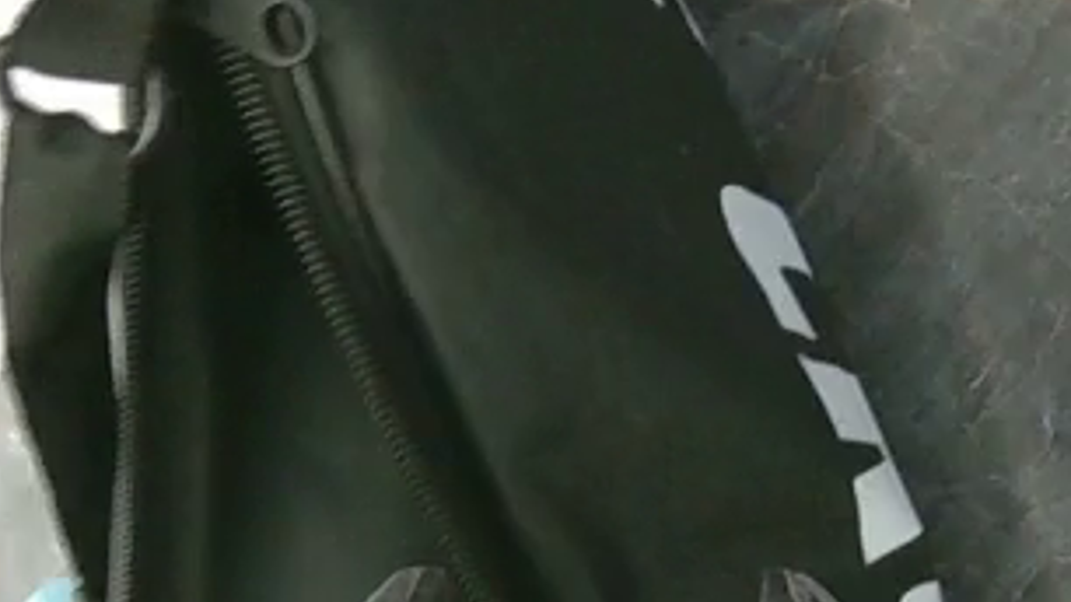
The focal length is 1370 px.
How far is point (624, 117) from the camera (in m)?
0.241
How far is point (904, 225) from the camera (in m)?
0.324
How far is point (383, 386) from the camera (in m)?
0.192
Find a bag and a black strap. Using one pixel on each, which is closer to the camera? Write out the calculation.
Bag: at (470, 306), depth ≈ 20.0 cm
Black strap: at (89, 26), depth ≈ 17.8 cm
Comparison: 17.8 < 20.0
Closer: black strap
